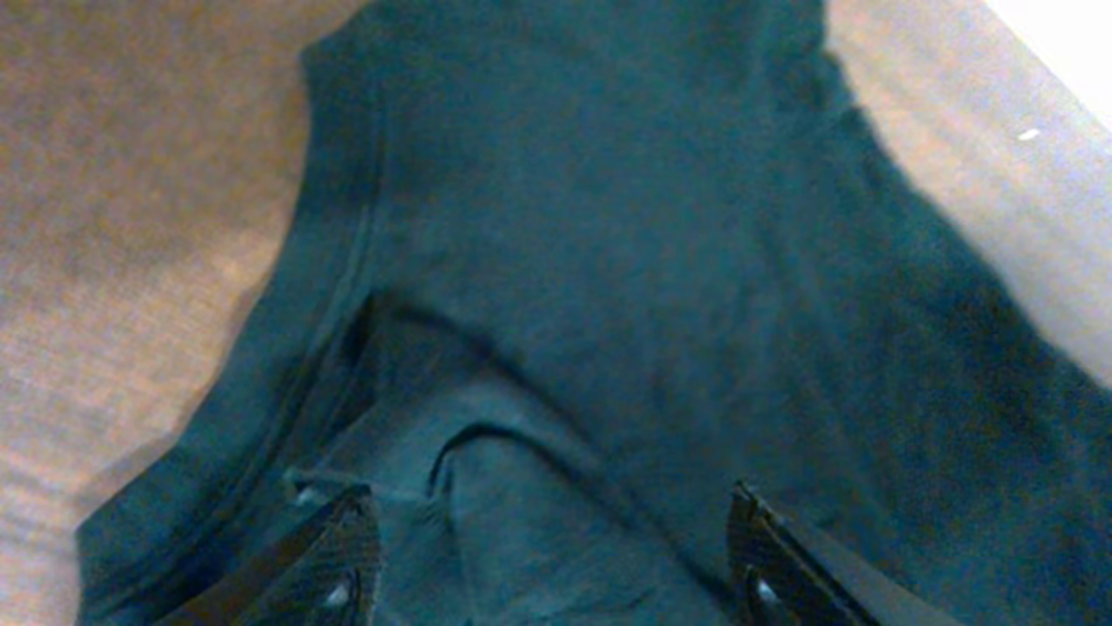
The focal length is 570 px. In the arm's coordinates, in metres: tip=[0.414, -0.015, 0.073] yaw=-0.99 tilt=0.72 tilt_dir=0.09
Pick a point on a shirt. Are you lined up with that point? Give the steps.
Shirt: at (522, 226)
Spot straight below the gripper: (448, 467)
Error right in the image ≈ 0.022 m
Error up in the image ≈ 0.079 m
Image right, in the arm's axes = (cos(yaw), sin(yaw)) = (cos(-0.99), sin(-0.99)) = (0.549, -0.836)
Image up, in the arm's axes = (-sin(yaw), cos(yaw)) = (0.836, 0.549)
Move = error right × image right + error up × image up = 0.022 × (0.549, -0.836) + 0.079 × (0.836, 0.549) = (0.078, 0.025) m
Target = tip + move = (0.414, -0.015) + (0.078, 0.025) = (0.492, 0.010) m
Length of the move = √(0.078² + 0.025²) = 0.082 m
Lined up (within 0.02 m)? 0.082 ≥ 0.02, so no
